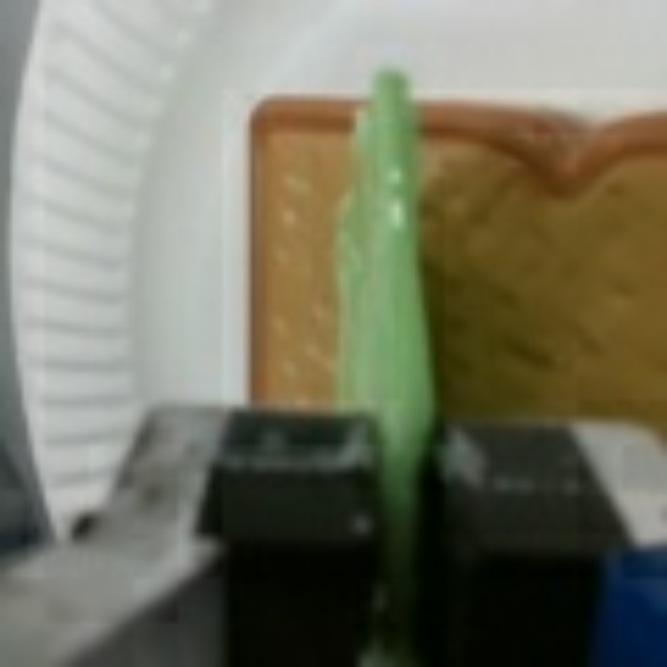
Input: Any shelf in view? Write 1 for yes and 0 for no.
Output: 0
Input: the white paper plate at x=125, y=280 further than 8 cm from cam
Write 1 for yes and 0 for no.
Output: 1
Input: Could you estimate how far the surface at x=252, y=163 is from the camera?
Output: 13.3 cm.
Input: How far into the scene is the toast square at x=530, y=280, counting from the camera?
Output: 10.6 cm.
